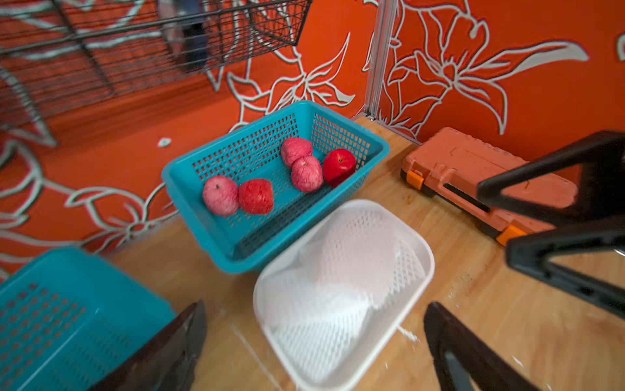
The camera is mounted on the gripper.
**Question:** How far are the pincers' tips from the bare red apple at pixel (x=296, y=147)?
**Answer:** Roughly 41 centimeters.

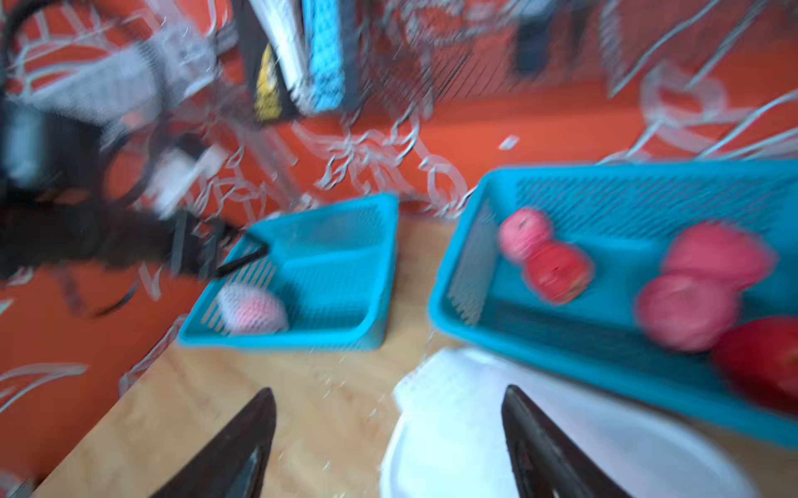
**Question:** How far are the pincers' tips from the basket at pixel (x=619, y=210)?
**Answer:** Roughly 41 centimeters.

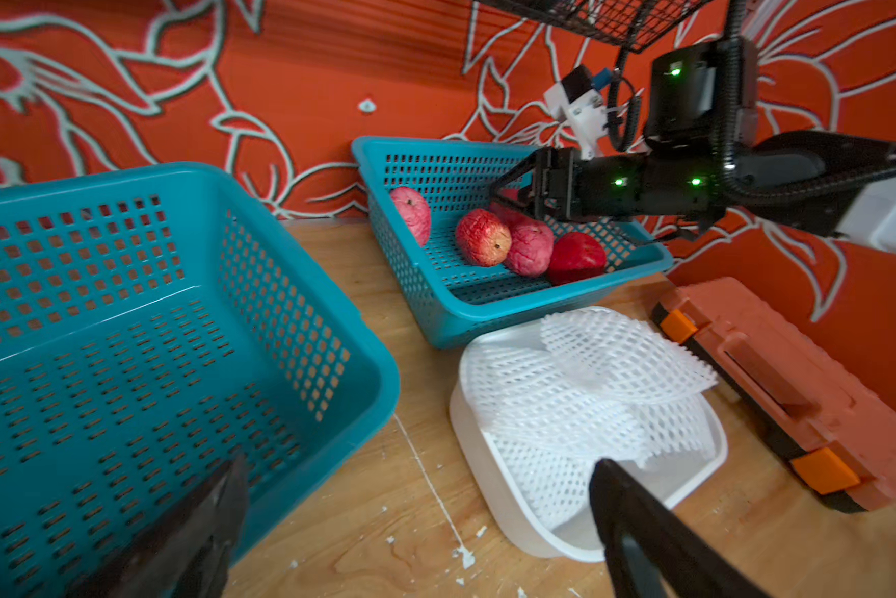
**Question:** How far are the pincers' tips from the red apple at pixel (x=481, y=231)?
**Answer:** Roughly 36 centimeters.

